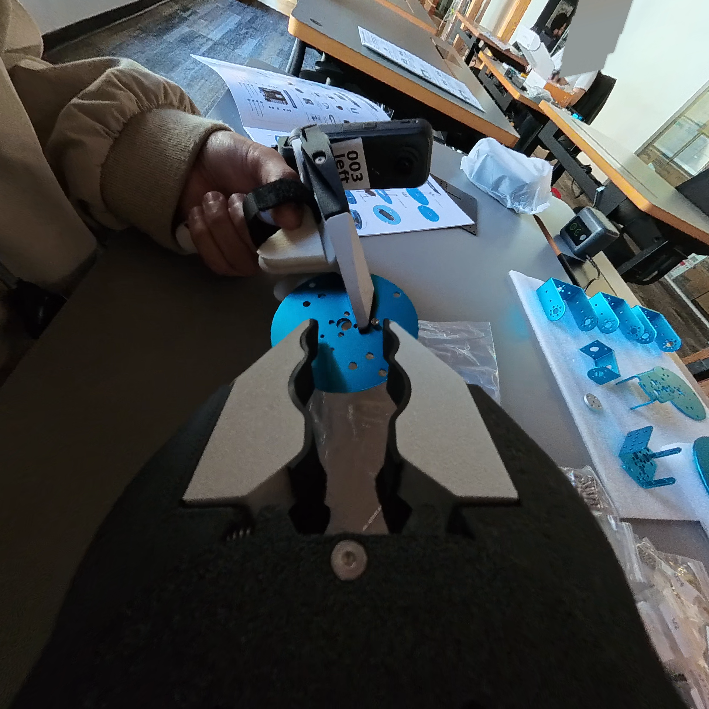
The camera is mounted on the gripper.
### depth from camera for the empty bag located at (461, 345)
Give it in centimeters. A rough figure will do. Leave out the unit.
29

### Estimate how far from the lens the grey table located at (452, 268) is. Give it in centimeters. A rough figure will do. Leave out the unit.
38

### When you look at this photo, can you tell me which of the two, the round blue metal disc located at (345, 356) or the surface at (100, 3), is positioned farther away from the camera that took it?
surface at (100, 3)

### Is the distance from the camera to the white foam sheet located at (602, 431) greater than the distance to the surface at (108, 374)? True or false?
true

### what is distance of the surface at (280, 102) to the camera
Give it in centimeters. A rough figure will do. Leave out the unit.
42

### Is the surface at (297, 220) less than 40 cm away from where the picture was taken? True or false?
true

